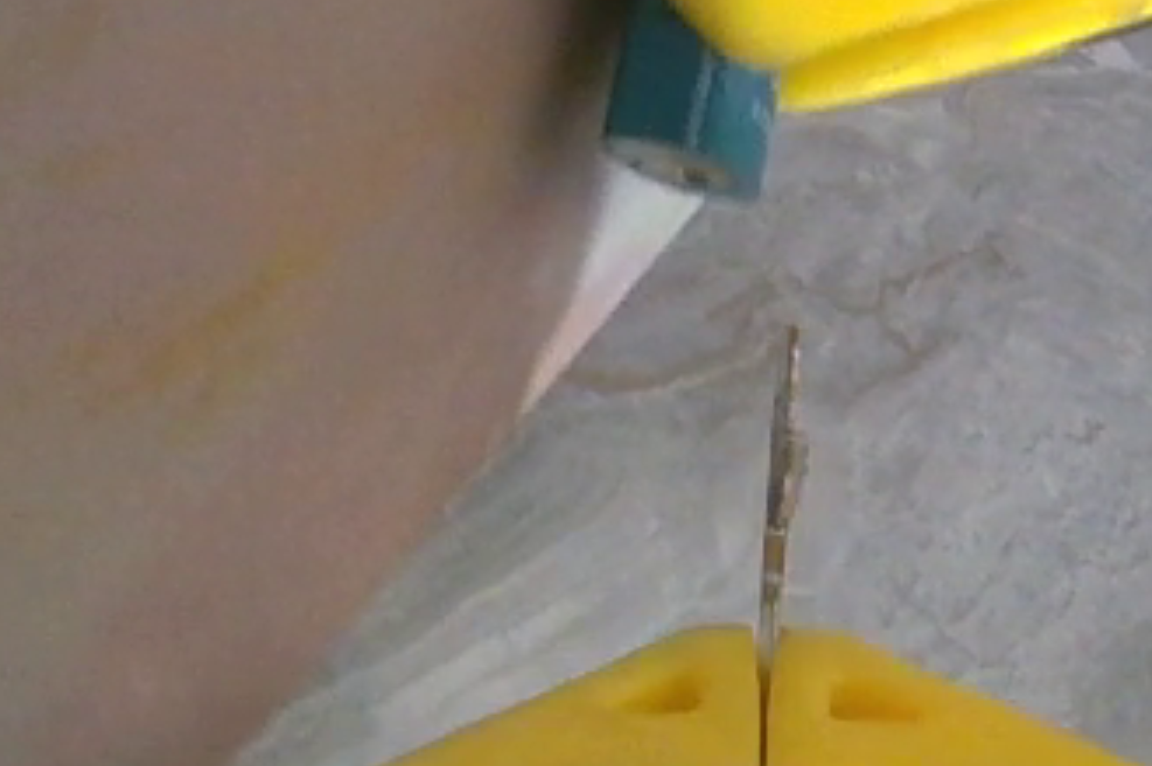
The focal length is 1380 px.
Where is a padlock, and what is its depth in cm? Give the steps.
Position in the image: (684, 106)
Edges: (615, 72), (774, 117)
Apparent span = √((774 − 615)² + (117 − 72)²) = 165 px
True span ≈ 1.3 cm
Distance = focal length × true span / apparent span = 1380 × 1.3 / 165 = 10.9 cm
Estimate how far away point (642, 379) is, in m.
0.25
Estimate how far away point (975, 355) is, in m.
0.31
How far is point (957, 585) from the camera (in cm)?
26.3
